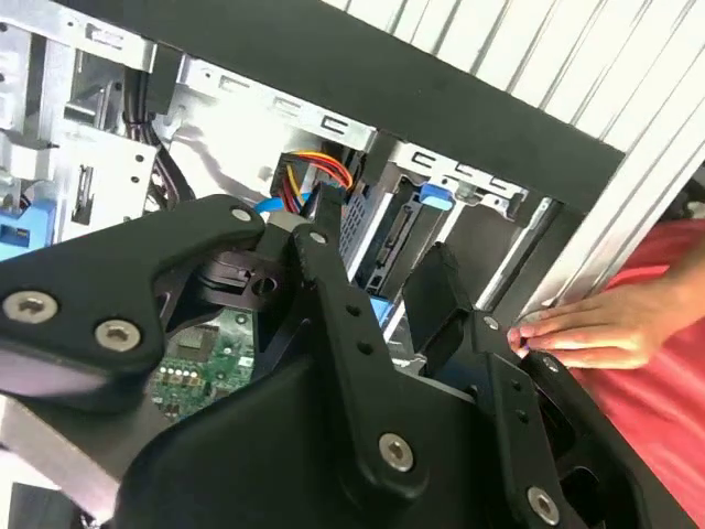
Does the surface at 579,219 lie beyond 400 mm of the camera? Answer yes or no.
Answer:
no
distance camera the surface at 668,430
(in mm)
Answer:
629
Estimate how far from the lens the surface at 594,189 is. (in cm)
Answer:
23.3
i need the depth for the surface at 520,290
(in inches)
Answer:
10.2
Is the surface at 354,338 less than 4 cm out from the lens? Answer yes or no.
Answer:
no
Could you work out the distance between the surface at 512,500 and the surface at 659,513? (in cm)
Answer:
3.8
